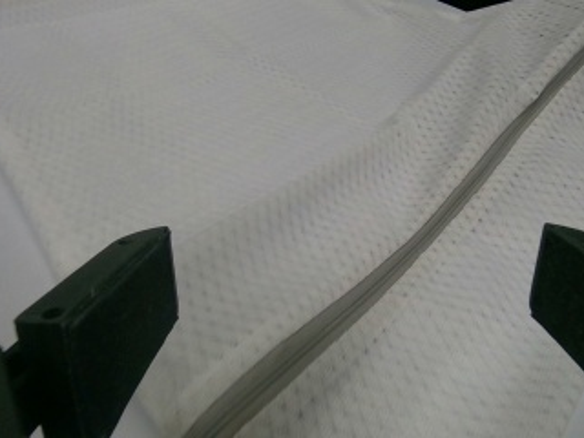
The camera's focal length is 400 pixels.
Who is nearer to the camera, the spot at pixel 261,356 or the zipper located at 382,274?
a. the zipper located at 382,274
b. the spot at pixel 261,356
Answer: b.
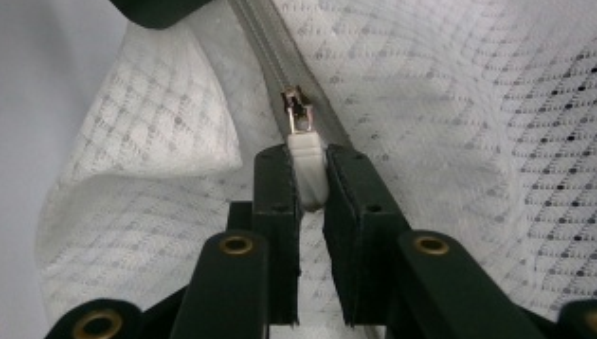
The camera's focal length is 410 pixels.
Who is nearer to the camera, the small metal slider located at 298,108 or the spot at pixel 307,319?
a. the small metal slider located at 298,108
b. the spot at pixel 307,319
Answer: a.
